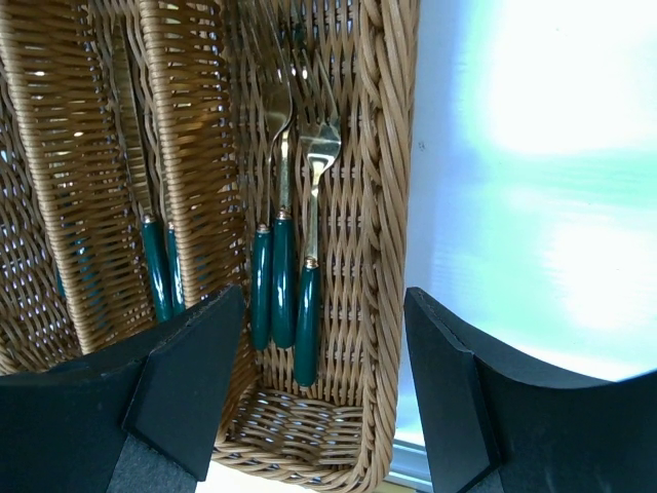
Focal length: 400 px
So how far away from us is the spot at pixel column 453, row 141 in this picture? About 19.2 centimetres.
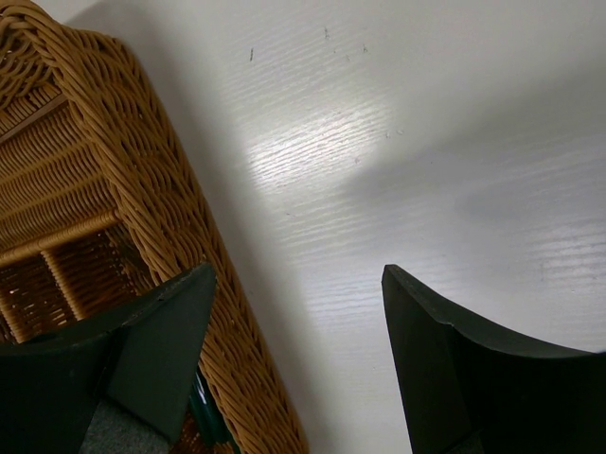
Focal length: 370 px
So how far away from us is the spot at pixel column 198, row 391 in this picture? About 29.4 centimetres.
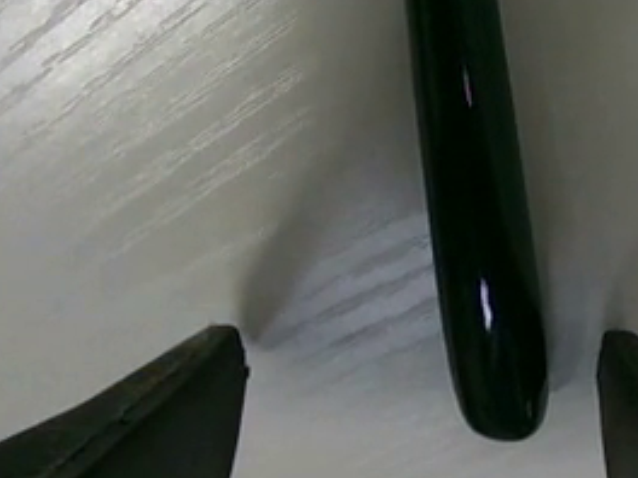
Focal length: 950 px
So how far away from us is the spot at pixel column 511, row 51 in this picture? About 12.2 centimetres.
